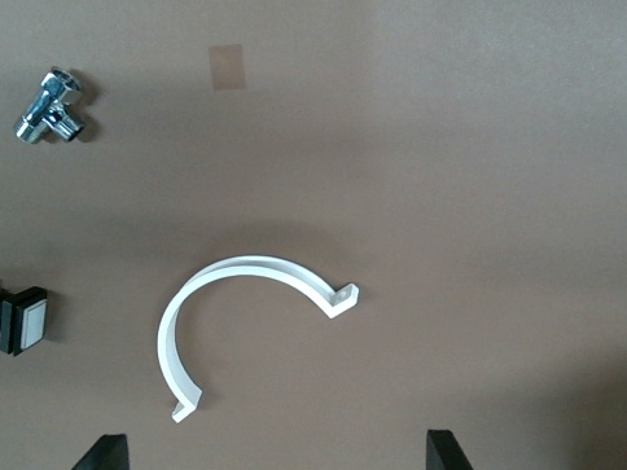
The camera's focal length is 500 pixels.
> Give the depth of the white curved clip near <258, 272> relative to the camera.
Roughly 38.7 centimetres
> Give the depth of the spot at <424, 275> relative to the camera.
Roughly 39.9 centimetres
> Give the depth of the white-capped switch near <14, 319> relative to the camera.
Roughly 39.8 centimetres
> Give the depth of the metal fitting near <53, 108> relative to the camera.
Roughly 35.6 centimetres
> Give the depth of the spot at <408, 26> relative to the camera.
Roughly 34.1 centimetres
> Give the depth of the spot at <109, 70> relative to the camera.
Roughly 36.0 centimetres
